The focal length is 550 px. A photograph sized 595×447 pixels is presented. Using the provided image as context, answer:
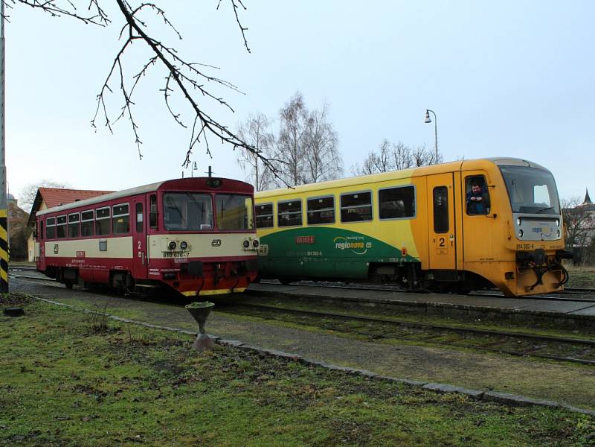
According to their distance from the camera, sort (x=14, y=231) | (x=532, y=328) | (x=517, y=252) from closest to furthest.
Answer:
1. (x=532, y=328)
2. (x=517, y=252)
3. (x=14, y=231)

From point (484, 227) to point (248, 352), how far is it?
22.9 ft

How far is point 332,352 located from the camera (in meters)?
7.57

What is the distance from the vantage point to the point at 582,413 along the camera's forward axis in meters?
4.47

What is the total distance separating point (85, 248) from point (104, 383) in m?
12.1

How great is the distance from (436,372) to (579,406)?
5.49 ft

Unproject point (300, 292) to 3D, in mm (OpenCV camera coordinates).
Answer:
(94, 1929, 15297)

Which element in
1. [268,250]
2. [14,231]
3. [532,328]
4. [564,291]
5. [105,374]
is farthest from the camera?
[14,231]

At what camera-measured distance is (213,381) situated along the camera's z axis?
19.5ft

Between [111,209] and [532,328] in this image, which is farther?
[111,209]

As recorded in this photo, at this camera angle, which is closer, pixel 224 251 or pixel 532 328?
pixel 532 328

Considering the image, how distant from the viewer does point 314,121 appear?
44.3m

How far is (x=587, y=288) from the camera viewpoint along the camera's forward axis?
50.7 ft

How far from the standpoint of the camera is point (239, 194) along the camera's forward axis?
1427 cm

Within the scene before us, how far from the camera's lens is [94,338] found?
853 centimetres

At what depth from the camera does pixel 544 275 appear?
503 inches

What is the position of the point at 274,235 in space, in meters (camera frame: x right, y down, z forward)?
(-0.75, 0.38, 18.06)

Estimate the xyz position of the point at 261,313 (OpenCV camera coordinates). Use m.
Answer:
(-0.87, 2.15, 13.09)

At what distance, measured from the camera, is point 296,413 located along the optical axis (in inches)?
189

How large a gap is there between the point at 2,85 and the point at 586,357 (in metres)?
14.3

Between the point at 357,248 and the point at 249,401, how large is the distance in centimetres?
1022

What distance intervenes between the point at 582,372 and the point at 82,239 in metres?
15.1

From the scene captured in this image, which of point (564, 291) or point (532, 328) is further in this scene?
point (564, 291)
